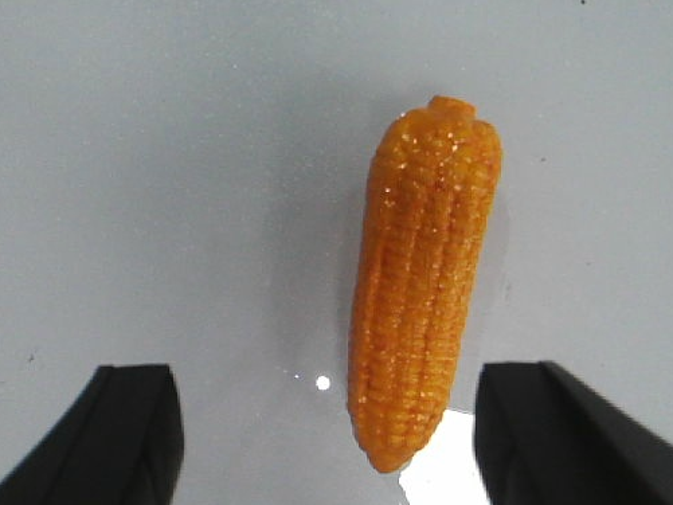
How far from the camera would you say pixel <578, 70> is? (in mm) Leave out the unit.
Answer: 269
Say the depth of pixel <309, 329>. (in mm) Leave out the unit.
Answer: 274
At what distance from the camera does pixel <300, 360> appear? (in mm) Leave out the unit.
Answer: 274
